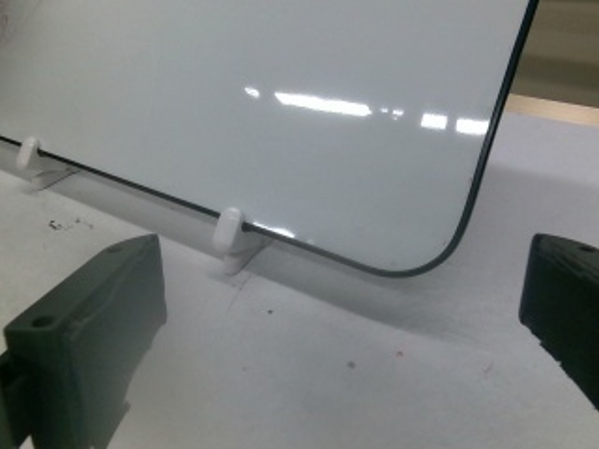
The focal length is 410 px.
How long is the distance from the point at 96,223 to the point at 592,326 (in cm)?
25.3

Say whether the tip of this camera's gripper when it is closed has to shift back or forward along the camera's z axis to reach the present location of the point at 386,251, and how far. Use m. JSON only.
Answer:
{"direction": "forward", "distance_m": 0.064}

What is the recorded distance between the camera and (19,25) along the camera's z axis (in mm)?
289

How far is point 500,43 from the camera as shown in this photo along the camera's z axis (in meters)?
0.163

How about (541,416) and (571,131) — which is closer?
(541,416)

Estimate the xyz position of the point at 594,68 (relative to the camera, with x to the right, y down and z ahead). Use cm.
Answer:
(81.2, -43.1, 109.7)

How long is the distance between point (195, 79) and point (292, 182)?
8.3 centimetres

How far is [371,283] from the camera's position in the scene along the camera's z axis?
207 mm

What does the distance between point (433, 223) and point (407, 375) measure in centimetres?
6.4

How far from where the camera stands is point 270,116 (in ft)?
0.658

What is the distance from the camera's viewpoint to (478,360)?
17.1cm

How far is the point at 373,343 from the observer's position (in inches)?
7.07

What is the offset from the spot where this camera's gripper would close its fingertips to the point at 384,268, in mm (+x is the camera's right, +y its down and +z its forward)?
(26, 13, 64)

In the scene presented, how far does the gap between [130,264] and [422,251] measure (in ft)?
0.408

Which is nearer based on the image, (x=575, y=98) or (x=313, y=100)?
(x=313, y=100)

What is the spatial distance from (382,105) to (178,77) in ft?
0.382

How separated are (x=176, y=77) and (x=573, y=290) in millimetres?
213

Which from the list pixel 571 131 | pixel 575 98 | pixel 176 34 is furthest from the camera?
pixel 575 98

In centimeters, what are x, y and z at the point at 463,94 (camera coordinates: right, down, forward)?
(6.8, -5.4, 16.7)

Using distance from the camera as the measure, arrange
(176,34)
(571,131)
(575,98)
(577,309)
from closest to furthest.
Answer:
(577,309)
(176,34)
(571,131)
(575,98)

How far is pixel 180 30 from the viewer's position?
0.227m

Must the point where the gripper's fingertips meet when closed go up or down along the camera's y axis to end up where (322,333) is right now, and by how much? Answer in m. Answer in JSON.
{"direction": "down", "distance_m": 0.043}

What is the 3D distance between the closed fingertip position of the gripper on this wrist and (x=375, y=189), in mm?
74

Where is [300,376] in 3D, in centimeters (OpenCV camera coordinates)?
(0.0, 6.3, 16.8)

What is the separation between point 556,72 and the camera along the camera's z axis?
1.134 m

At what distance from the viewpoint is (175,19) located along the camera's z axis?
0.753 ft

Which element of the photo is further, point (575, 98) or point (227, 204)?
point (575, 98)
